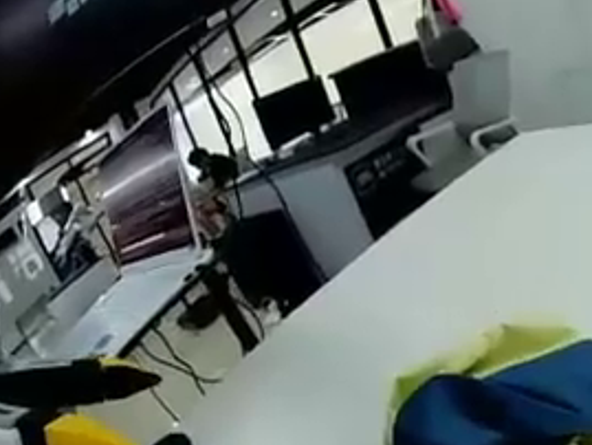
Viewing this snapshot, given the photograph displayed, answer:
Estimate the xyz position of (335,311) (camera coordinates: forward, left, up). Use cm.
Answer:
(62.1, -5.3, -12.0)

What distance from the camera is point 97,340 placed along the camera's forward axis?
0.65 m

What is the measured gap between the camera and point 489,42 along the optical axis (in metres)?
2.41

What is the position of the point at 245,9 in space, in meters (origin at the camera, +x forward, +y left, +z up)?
(4.744, 0.737, 2.290)

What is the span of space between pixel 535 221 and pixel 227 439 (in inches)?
19.41

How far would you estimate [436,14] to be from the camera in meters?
2.42

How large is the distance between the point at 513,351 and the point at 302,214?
236.8 cm

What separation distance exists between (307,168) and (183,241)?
5.718 ft

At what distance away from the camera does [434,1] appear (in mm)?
2400

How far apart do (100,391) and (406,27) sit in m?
3.75

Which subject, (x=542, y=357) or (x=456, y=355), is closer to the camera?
(x=542, y=357)

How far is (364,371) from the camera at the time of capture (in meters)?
0.46

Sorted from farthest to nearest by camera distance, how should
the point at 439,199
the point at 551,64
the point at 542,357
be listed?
the point at 551,64
the point at 439,199
the point at 542,357

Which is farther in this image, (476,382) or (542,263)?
(542,263)

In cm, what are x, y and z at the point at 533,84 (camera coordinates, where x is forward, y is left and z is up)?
(235.6, -128.9, 84.9)

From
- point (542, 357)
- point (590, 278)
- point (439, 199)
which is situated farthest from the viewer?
point (439, 199)

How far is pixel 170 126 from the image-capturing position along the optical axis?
67.8 cm

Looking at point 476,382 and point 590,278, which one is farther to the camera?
point 590,278

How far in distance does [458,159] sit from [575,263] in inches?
74.31

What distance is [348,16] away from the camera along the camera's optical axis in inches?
153.41

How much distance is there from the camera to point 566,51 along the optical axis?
2170 mm

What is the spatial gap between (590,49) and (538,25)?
1.092 feet

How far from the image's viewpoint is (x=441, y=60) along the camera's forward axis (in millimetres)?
2478
